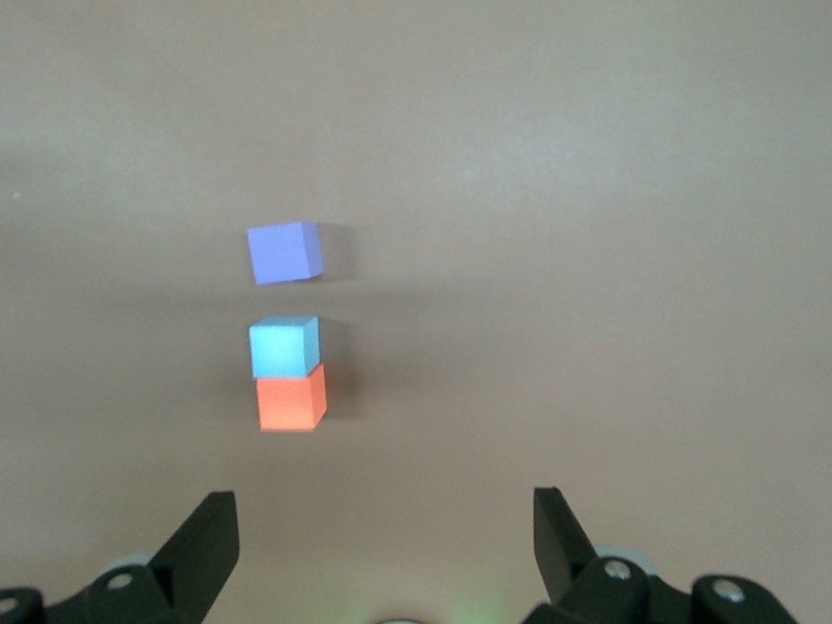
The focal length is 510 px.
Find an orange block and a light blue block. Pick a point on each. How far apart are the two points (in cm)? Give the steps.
Orange block: pixel (293, 403), depth ≈ 56.8 cm
Light blue block: pixel (284, 341), depth ≈ 55.5 cm
Difference across the image ≈ 7.1 cm
Depth difference = 56.8 − 55.5 = 1.3 cm
Distance = √(difference across the image² + depth difference²) = √(7.1² + 1.3²) = 7.2 cm
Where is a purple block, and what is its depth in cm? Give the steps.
Pixel: (284, 250)
Edge pixels: (250, 257), (320, 247)
Apparent size = √((320 − 250)² + (257 − 247)²) = 71 px
Physical size ≈ 7.6 cm
Depth = focal length × physical size ÷ apparent size = 510 × 7.6 ÷ 71 = 54.6 cm
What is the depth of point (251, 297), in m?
0.608
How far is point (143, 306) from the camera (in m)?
0.618
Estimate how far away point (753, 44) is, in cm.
51.6
